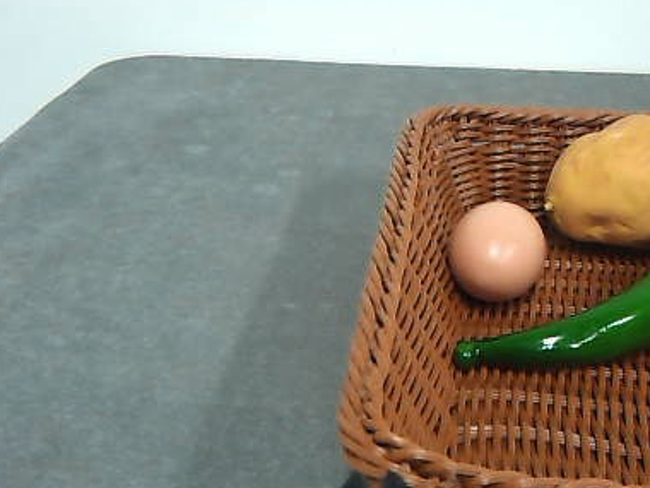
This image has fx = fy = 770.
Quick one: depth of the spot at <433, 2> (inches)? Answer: Around 27.4in
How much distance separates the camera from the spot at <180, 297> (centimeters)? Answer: Around 38.6cm
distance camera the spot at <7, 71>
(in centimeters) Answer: Around 76.2cm
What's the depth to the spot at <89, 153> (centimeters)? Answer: Around 54.7cm
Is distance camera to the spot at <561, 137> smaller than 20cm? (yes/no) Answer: No
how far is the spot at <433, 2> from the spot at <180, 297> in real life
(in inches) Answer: Around 16.7in
